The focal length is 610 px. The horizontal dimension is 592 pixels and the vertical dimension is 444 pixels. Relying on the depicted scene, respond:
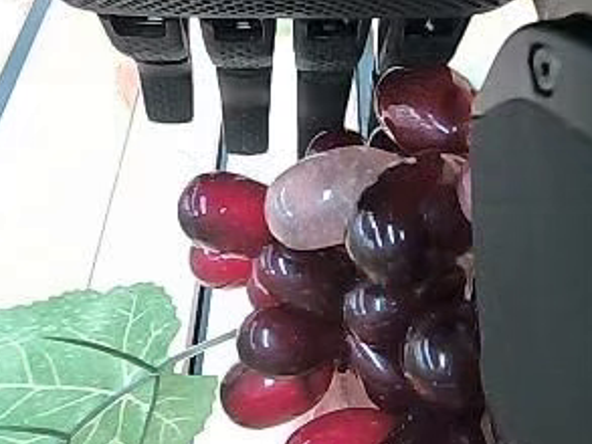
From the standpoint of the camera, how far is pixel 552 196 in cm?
6.7

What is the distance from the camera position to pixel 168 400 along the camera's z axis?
0.176 meters

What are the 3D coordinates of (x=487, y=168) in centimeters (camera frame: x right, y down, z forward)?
(2.5, -0.7, 8.0)

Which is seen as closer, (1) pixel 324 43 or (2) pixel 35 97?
(1) pixel 324 43

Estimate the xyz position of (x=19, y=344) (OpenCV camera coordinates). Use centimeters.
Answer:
(-7.3, 3.2, 16.0)

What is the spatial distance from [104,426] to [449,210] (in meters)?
0.112

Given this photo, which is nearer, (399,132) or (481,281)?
(481,281)

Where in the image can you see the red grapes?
(354, 344)

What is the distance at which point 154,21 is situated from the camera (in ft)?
0.381

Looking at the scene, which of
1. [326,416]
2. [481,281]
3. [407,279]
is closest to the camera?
[481,281]

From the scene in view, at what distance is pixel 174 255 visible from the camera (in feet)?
0.795

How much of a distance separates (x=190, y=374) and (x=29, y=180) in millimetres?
130

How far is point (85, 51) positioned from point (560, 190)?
0.291 m

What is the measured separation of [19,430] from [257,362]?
6.7cm

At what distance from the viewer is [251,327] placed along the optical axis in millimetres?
140

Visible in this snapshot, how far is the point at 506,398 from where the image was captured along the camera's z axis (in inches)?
3.42

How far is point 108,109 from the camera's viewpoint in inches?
12.12

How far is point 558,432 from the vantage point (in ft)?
0.249
